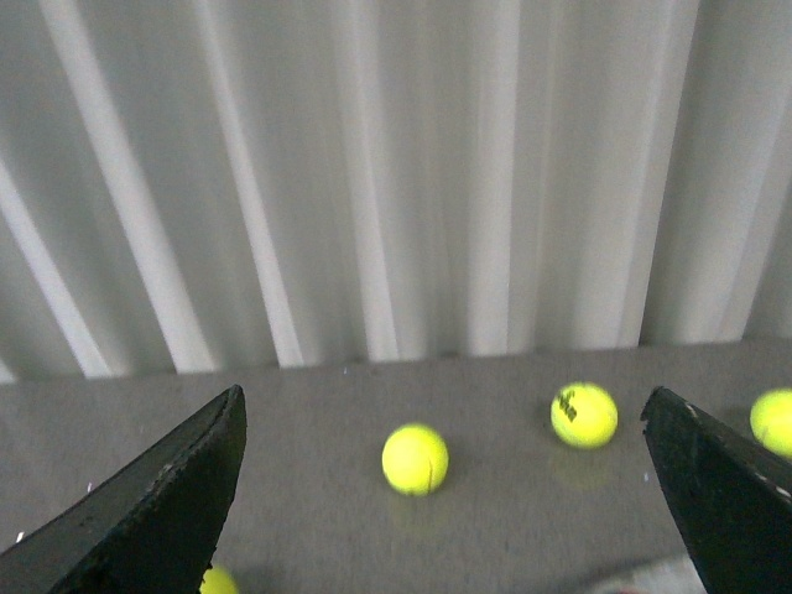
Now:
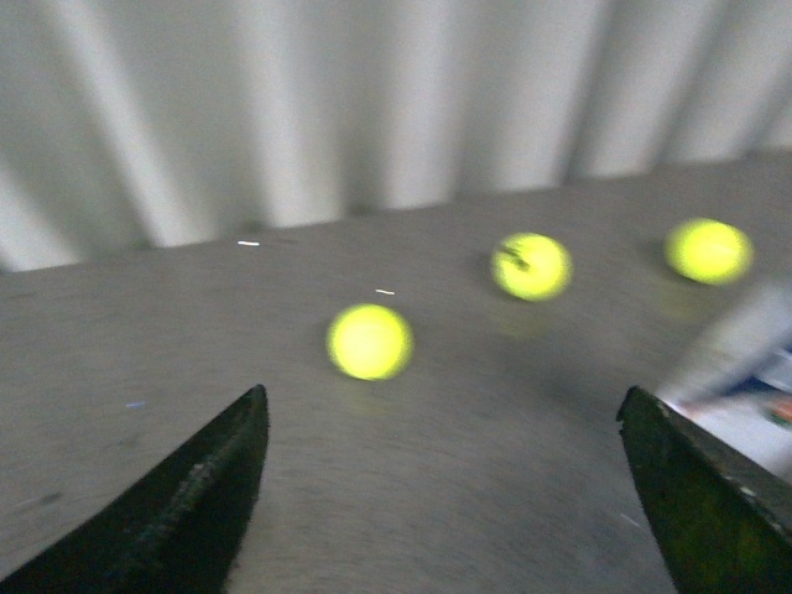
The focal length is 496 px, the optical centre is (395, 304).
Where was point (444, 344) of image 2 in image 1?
[487, 476]
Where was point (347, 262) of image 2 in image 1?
[420, 395]
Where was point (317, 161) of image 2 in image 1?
[405, 308]
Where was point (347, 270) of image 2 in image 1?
[419, 401]
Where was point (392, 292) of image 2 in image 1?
[452, 424]
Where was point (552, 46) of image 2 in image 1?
[611, 224]
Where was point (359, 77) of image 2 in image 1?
[442, 245]
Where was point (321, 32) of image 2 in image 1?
[411, 214]
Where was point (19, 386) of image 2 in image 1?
hidden
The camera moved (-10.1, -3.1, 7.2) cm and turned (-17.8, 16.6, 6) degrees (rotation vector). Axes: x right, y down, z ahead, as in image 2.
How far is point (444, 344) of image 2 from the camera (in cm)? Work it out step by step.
Match in image 1: (487, 476)
Lens distortion: small
Without the rotation = (487, 476) rotated by (17.8, -16.6, -6) degrees = (349, 311)
Parallax in x = 349 - 444 = -95 px
Pixels from centre = 349 - 395 = -46 px
Depth = (focal length * move right - pixels from centre * move ahead) / parallax = (496 * (-10.1) - (-46) * 7.2) / (-95) = (-5009.6 - (-331.2)) / (-95) = -4678.4 / (-95) = 49.2 cm
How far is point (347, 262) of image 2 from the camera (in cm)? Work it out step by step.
Match in image 1: (420, 395)
Lens distortion: small
Without the rotation = (420, 395) rotated by (17.8, -16.6, -6) degrees = (275, 244)
Parallax in x = 275 - 347 = -72 px
Pixels from centre = 275 - 395 = -120 px
Depth = (focal length * move right - pixels from centre * move ahead) / parallax = (496 * (-10.1) - (-120) * 7.2) / (-72) = (-5009.6 - (-864)) / (-72) = -4145.6 / (-72) = 57.6 cm
